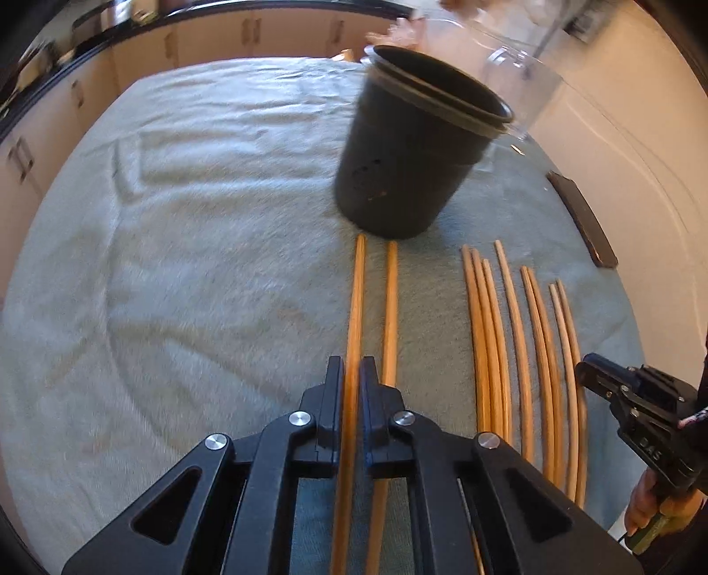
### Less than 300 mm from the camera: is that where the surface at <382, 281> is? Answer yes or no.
yes

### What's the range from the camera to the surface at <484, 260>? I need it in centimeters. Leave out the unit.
18.0

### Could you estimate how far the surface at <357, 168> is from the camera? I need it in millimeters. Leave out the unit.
136

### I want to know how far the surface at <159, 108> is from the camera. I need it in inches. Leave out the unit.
7.6

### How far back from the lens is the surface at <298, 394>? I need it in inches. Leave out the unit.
4.7

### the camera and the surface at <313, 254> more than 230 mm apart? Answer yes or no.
no

